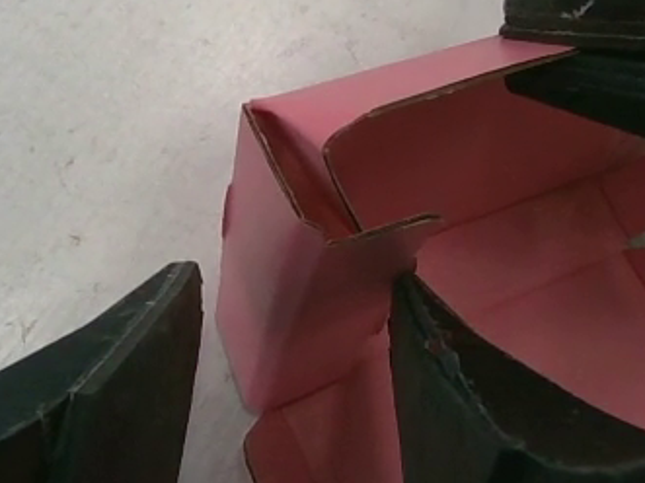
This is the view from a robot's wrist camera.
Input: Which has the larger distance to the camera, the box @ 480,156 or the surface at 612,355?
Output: The surface at 612,355.
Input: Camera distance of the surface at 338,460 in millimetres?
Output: 189 mm.
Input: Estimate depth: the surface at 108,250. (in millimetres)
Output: 187 mm.
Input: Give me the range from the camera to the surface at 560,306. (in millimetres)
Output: 218 mm.
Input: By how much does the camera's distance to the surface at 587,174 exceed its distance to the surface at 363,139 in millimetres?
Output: 76 mm.
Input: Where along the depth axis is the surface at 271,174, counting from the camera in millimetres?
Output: 138 mm.
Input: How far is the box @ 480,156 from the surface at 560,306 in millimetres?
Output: 61 mm.
